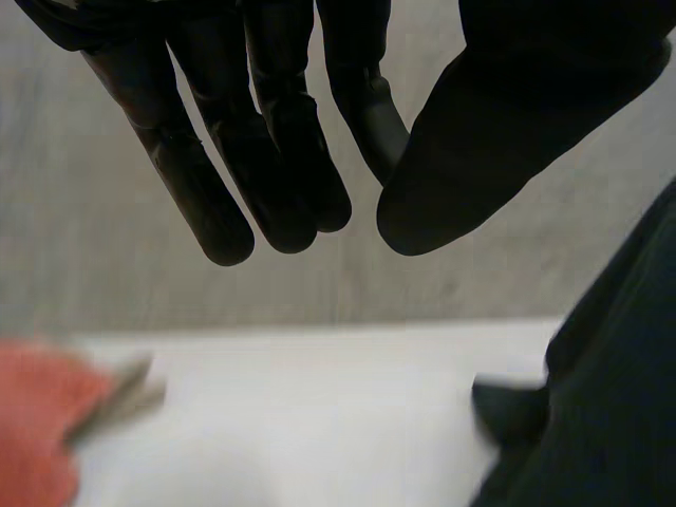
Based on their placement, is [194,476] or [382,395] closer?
[194,476]

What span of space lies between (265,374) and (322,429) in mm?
134

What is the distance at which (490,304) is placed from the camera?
792 millimetres

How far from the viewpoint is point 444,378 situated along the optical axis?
21.53 inches

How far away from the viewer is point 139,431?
39.2cm

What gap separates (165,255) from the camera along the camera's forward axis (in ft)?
2.170

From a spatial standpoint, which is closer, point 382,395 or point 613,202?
point 382,395

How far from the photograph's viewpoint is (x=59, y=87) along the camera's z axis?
1.966 ft

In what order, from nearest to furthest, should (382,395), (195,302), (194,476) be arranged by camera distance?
(194,476) < (382,395) < (195,302)

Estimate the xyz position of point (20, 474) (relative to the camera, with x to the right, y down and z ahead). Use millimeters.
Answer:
(-217, 149, 281)

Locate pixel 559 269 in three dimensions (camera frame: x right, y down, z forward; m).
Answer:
(0.434, 0.025, 0.812)

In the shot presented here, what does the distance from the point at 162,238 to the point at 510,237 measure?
618 mm

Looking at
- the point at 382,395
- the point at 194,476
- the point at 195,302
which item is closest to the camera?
the point at 194,476

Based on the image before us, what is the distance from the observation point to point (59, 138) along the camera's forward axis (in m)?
0.608

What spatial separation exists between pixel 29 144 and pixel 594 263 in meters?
1.008

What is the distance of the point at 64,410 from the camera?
1.157 feet

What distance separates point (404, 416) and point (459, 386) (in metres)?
0.114

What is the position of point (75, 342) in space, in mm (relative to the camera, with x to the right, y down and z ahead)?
(-403, 131, 628)

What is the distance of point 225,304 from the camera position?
0.692m

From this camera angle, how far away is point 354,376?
53.7 cm

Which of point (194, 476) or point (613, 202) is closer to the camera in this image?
point (194, 476)

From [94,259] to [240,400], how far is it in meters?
0.362

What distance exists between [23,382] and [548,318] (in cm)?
83.1
